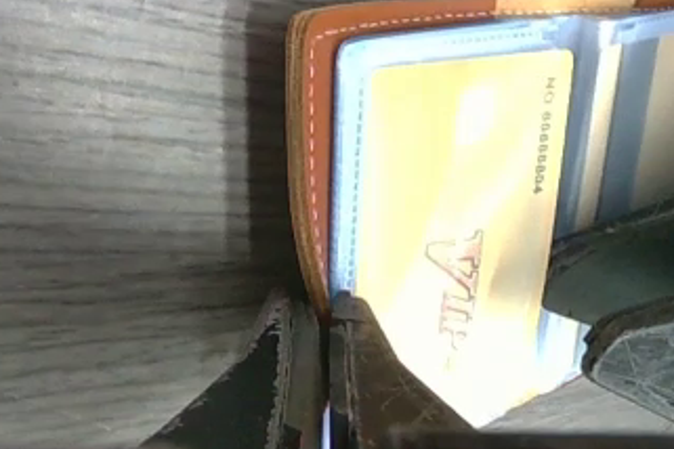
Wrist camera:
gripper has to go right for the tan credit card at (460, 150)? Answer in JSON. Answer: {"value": true}
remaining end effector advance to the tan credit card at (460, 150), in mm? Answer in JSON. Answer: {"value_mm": 27}
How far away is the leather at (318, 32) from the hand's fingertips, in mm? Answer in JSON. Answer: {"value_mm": 51}
